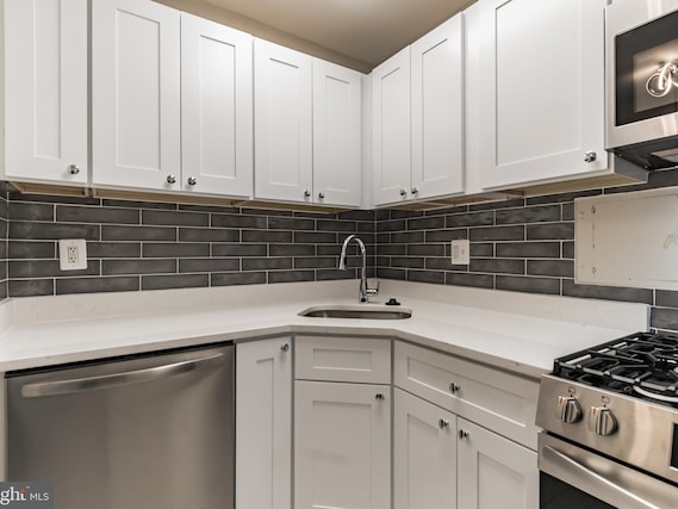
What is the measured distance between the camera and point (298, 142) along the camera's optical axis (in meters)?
1.90

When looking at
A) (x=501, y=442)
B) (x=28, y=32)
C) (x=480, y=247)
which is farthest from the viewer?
(x=480, y=247)

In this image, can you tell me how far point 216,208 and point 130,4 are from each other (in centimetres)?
89

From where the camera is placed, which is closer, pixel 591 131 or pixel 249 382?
pixel 591 131

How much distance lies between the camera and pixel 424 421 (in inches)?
51.9

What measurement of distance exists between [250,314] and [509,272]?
3.99 feet

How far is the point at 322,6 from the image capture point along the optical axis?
76.2 inches

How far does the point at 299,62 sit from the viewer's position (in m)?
1.89

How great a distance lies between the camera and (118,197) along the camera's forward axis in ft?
5.56

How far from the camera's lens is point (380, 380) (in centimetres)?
146

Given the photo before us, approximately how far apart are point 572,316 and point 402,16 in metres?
1.72

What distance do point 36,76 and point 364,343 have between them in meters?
1.50

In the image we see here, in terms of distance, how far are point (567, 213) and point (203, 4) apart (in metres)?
2.03

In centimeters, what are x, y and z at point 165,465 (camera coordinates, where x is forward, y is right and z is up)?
(129, -58, -71)

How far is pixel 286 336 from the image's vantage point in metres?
1.53

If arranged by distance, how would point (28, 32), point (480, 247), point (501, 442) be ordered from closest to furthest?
1. point (501, 442)
2. point (28, 32)
3. point (480, 247)

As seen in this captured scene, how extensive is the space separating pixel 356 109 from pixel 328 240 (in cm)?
78

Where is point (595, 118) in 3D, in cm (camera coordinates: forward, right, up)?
(114, 79, 42)

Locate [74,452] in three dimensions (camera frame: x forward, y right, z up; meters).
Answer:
(1.16, -0.79, -0.59)

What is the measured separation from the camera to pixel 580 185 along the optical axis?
54.4 inches

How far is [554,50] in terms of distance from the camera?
124 cm

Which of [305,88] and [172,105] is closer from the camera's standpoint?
[172,105]

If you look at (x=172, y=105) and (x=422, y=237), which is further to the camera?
(x=422, y=237)
